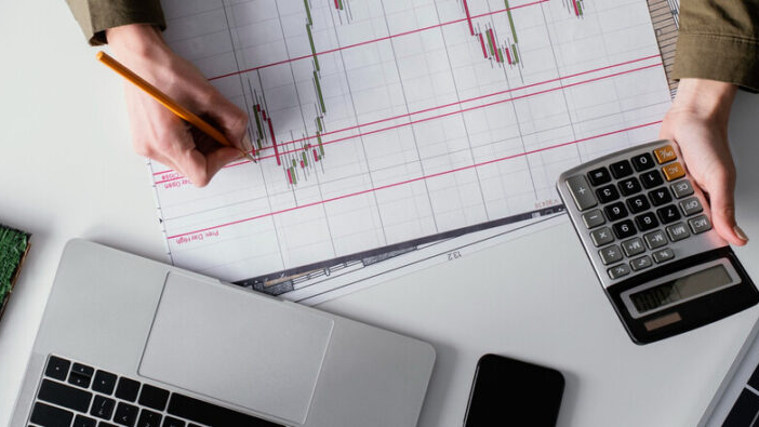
Operator: Grasp planning: width of the pocket calculator at (654,242)?
Robot: 4.0 in
Operator: Which of these two is the bigger thing: the calculator display screen at (681,288), the pocket calculator at (654,242)?
Robot: the pocket calculator
Operator: How much is the width of the calculator keypad at (638,209)?
Robot: 3.4 in
